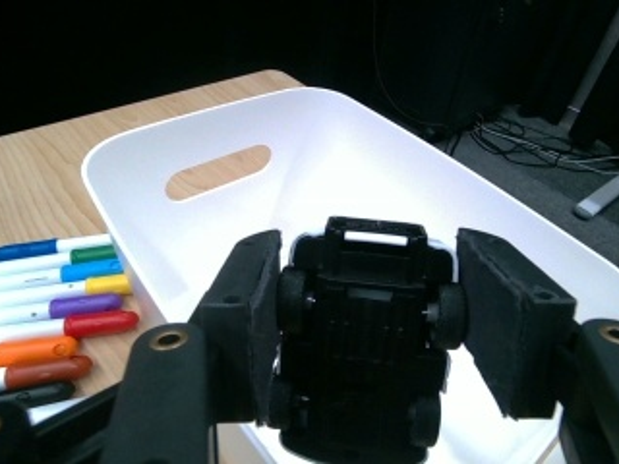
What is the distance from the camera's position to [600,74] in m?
1.729

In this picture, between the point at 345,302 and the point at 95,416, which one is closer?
the point at 95,416

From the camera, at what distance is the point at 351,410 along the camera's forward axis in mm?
97

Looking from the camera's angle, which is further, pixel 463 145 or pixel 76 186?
pixel 463 145

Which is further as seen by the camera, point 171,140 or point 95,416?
point 171,140

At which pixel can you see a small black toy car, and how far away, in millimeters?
(360,339), 93 millimeters

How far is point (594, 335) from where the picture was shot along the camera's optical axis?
62mm

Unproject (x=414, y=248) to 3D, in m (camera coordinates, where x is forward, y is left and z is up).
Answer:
(0.093, -0.024, -0.004)

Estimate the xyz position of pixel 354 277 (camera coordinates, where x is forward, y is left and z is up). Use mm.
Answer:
(94, -10, -10)

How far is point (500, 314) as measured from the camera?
0.251ft

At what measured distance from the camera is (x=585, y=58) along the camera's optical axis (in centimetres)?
180.4

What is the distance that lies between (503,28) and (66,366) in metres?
1.703

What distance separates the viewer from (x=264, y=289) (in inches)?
3.12

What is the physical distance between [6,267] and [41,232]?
2.16 inches

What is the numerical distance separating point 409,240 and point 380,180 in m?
0.216

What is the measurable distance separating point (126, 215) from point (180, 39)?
1.084m

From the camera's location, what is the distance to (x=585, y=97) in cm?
191.2

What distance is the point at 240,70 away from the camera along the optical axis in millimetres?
1381
